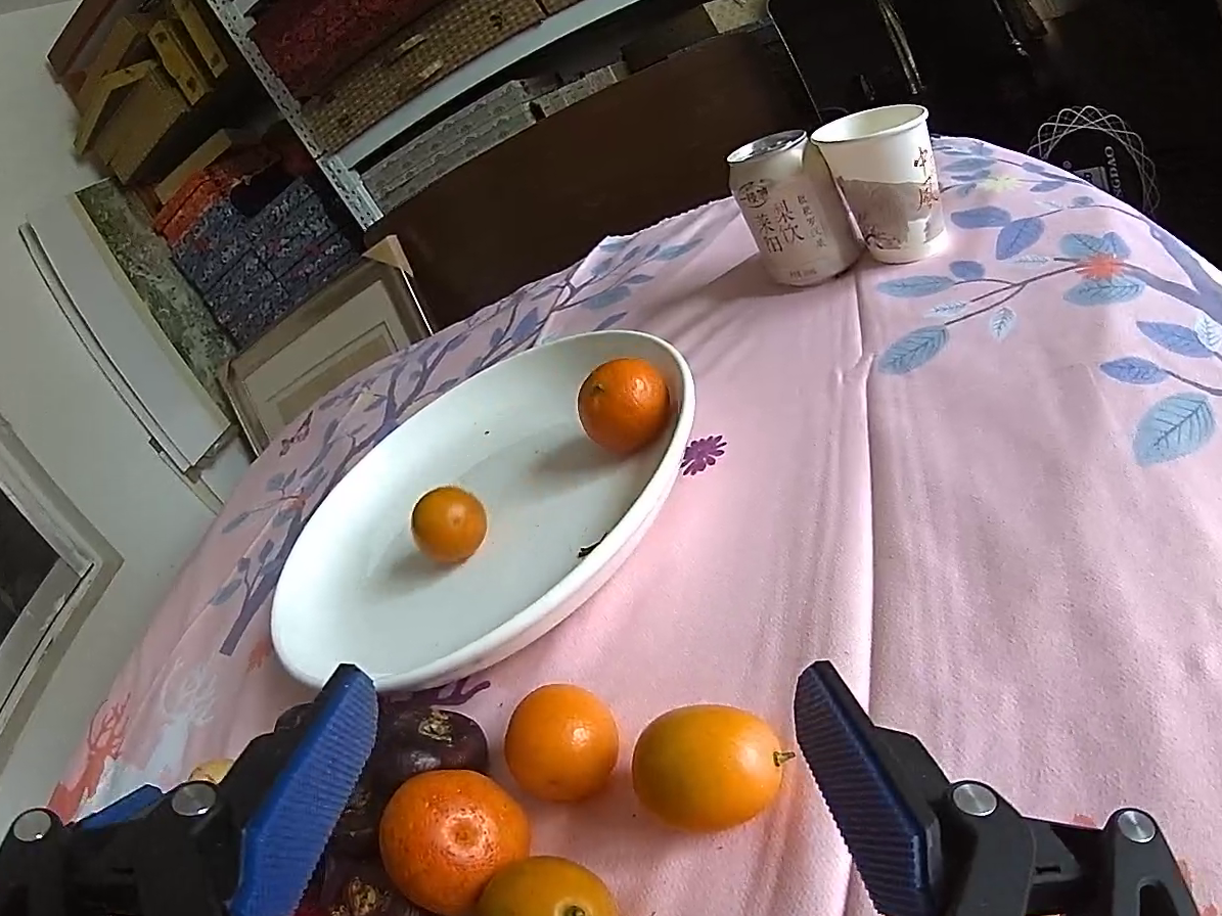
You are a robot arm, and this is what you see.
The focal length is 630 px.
**Question:** Suppose the oval yellow-orange fruit at column 708, row 765 leans over sideways onto the small orange at column 449, row 524. Which side of the oval yellow-orange fruit at column 708, row 765 should be propped, right or left, camera's view?
**Answer:** Left.

**Question:** Suppose I flip the picture like a mirror. Where does the oval yellow-orange fruit at column 708, row 765 land relative to the small orange at column 449, row 524: right or left?
**Answer:** Left.

**Question:** If the wrist camera were rolled a full turn about its viewing axis before the shot, which side of the larger tangerine at column 623, row 405 would the paper cup appear on, left or right?
**Answer:** Right.

**Question:** Should someone behind the camera, looking the same way, grab the paper cup with their left or right hand if they want to reach across their body?
**Answer:** Left.

